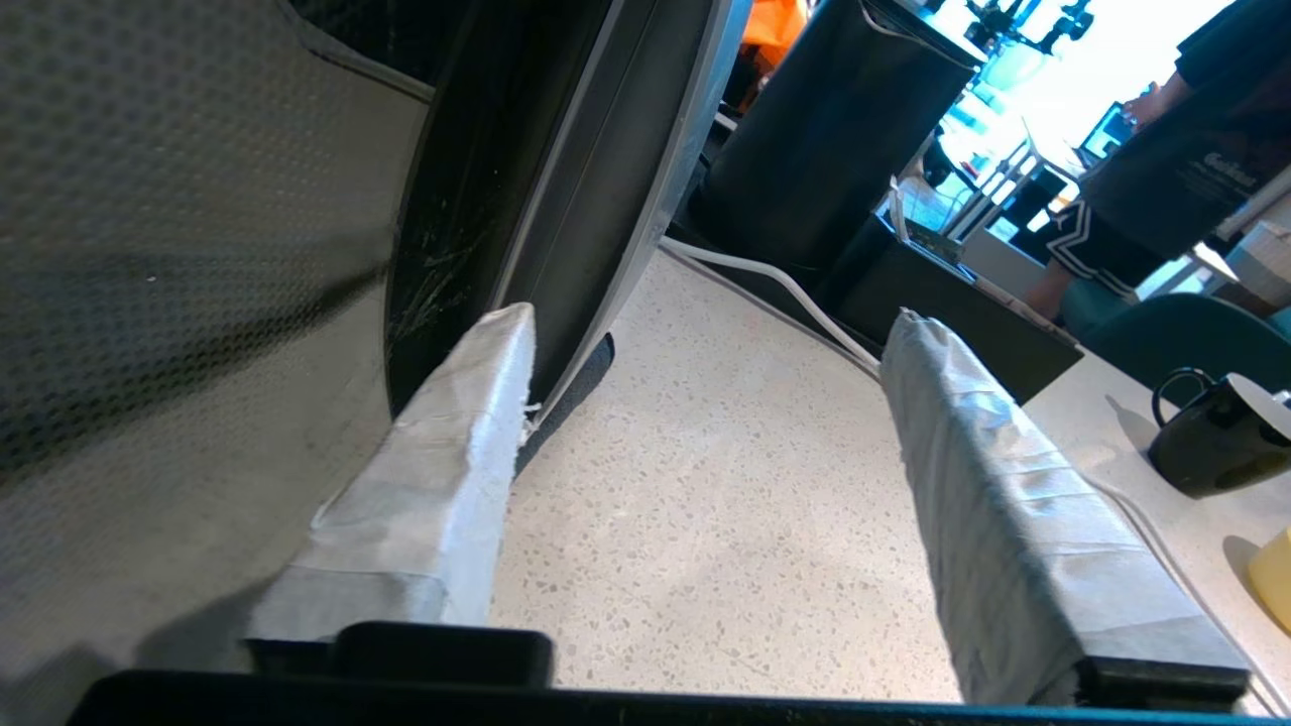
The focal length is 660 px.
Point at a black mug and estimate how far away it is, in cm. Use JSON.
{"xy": [1220, 435], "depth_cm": 56.6}
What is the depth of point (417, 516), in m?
0.08
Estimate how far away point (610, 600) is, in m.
0.28
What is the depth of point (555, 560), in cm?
28.7
